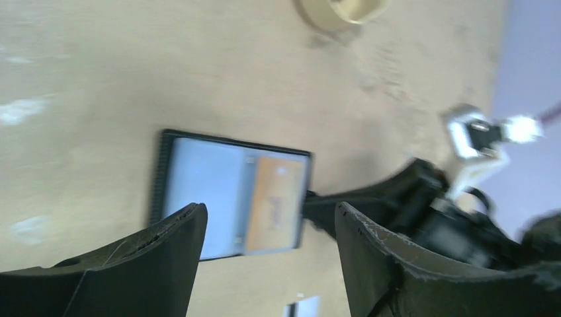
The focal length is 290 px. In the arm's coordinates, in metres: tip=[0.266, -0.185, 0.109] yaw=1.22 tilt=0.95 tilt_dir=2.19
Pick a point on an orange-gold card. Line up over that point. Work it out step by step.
Orange-gold card: pixel (279, 175)
Spot straight below the gripper: (197, 183)
Offset right in the picture ≈ 0.081 m
Offset up in the picture ≈ 0.000 m
Picture right, in the arm's axes = (cos(yaw), sin(yaw)) = (cos(1.22), sin(1.22)) = (0.344, 0.939)
Picture up, in the arm's axes = (-sin(yaw), cos(yaw)) = (-0.939, 0.344)
Move = offset right × picture right + offset up × picture up = 0.081 × (0.344, 0.939) + 0.000 × (-0.939, 0.344) = (0.028, 0.076) m
Goal = tip + move = (0.266, -0.185) + (0.028, 0.076) = (0.294, -0.109) m
Distance to move = √(0.028² + 0.076²) = 0.081 m
Lined up before the move (within 0.02 m)? 0.081 ≥ 0.02, so no
